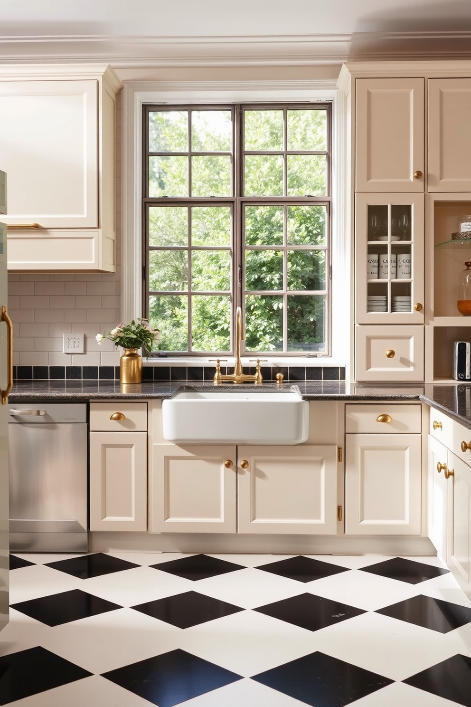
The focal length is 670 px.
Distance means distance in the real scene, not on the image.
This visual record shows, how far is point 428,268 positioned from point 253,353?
1.12m

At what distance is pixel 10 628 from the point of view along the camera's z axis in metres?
2.52

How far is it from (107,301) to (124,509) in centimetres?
125

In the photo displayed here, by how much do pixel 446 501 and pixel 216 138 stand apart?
2462 millimetres

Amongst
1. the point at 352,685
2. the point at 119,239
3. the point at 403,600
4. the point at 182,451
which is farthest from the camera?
the point at 119,239

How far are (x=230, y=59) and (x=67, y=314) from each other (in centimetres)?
173

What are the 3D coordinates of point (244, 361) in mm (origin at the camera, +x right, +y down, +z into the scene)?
(54, 46, 3916)

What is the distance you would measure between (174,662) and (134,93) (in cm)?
303

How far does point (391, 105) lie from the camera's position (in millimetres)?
3494

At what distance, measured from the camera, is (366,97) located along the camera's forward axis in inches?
137

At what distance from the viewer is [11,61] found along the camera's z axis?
3854mm

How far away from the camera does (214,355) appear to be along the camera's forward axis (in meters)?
4.02

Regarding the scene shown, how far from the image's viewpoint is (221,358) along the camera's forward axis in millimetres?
3994

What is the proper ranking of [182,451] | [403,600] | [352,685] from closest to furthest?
1. [352,685]
2. [403,600]
3. [182,451]

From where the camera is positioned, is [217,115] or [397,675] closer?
[397,675]

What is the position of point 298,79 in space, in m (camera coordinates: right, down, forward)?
(0.36, -1.56, 3.82)

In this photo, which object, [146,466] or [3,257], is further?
[146,466]

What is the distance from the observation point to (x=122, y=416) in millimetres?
3295

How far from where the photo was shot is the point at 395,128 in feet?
11.5

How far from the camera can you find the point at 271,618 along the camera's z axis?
259 cm

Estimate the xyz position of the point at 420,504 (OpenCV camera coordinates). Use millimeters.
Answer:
(891, 727, 3234)

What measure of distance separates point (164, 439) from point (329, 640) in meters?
1.26

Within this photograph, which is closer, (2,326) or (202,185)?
(2,326)
